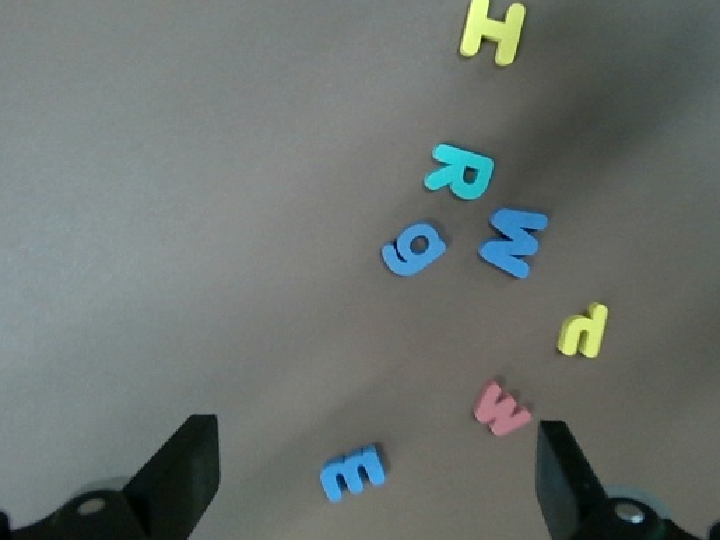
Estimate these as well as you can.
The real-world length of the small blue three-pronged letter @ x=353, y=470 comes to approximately four centimetres.
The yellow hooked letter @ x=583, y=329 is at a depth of thirty-three centimetres.
